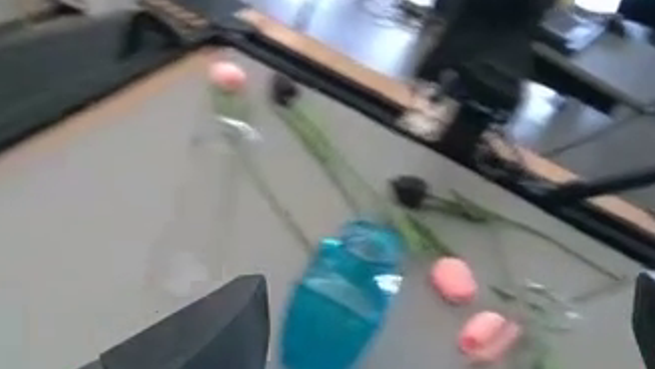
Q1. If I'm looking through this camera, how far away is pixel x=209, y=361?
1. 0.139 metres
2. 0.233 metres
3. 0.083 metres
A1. 3. 0.083 metres

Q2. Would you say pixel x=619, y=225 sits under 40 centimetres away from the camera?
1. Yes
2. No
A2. 2. No

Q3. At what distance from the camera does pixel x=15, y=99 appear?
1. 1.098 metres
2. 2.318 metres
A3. 1. 1.098 metres

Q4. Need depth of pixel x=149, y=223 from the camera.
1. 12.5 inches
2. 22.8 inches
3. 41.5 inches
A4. 2. 22.8 inches

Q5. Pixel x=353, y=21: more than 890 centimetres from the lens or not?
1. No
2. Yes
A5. 1. No

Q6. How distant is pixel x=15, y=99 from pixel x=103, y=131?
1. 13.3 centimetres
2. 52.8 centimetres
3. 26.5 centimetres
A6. 2. 52.8 centimetres

